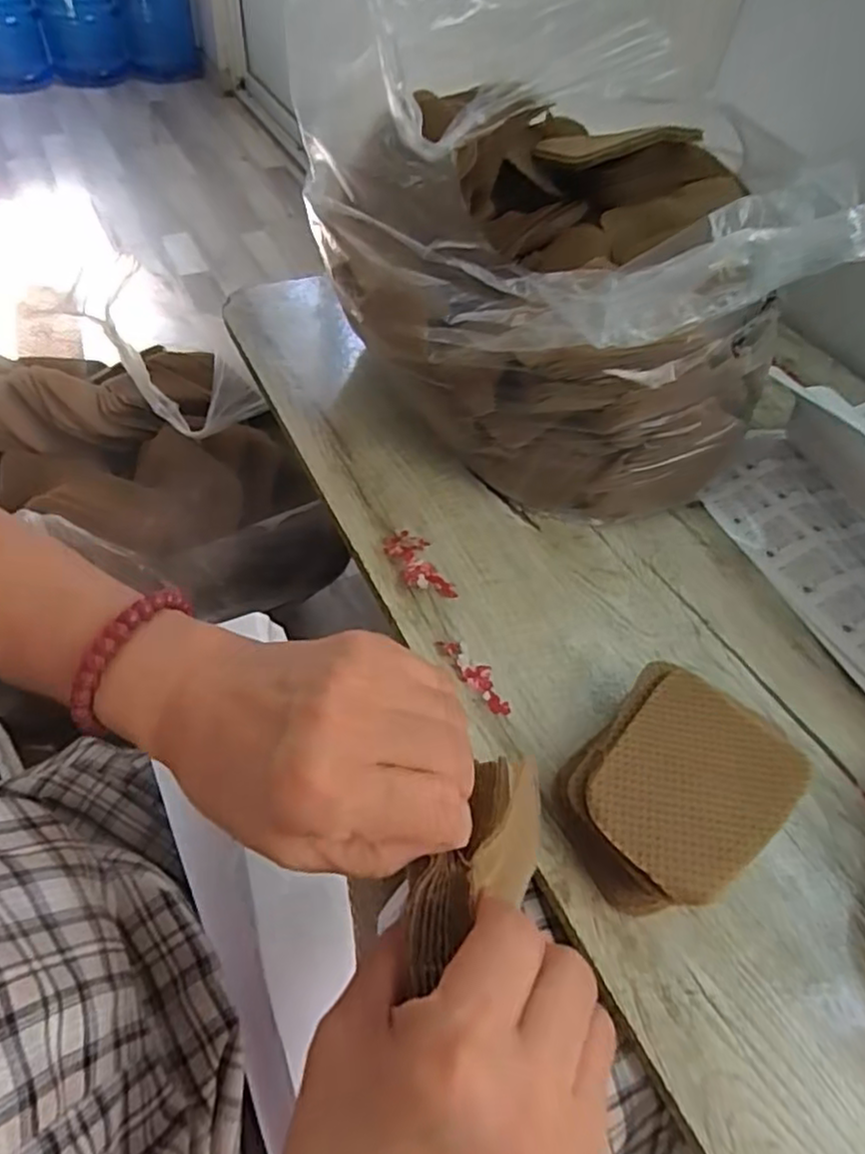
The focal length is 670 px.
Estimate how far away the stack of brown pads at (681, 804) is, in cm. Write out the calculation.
Edges: (759, 715), (605, 900)
Real size ~ 14.4 cm
Size in the image = sqrt((759 - 605)**2 + (900 - 715)**2) = 241 px
Depth = focal length * real size / size in the image = 670 * 14.4 / 241 = 40.0 cm
